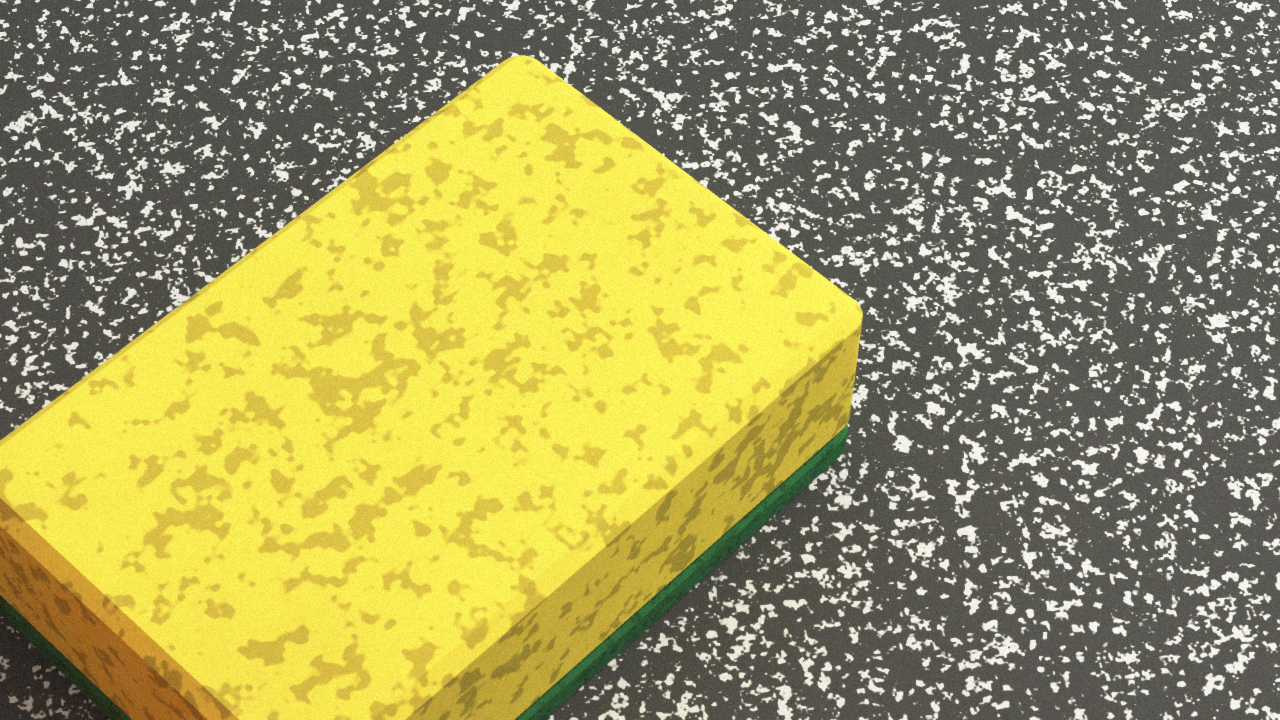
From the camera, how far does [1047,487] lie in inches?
16.37

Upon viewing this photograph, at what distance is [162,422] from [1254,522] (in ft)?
0.486

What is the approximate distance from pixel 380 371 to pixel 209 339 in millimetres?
23

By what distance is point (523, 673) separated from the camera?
14.86 inches

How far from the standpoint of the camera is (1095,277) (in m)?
0.437

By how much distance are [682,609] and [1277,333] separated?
9.7 cm

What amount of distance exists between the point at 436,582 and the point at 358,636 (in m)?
0.012

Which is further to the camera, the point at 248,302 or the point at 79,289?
the point at 79,289

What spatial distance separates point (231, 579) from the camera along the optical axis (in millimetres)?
367

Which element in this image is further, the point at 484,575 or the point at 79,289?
the point at 79,289

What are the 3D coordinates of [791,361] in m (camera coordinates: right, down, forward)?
(0.019, 0.000, 0.387)

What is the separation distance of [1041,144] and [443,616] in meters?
0.136

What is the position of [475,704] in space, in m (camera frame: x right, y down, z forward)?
(-0.020, 0.042, 0.372)

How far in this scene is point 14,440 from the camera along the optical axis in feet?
1.239

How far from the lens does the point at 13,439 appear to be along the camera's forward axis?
37.8cm

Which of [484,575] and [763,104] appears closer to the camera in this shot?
[484,575]

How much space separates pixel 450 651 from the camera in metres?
0.361

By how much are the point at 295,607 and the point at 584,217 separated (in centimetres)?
6.9

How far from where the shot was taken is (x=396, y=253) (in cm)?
39.6

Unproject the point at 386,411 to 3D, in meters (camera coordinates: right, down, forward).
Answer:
(-0.032, 0.006, 0.381)

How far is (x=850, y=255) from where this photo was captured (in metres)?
0.438
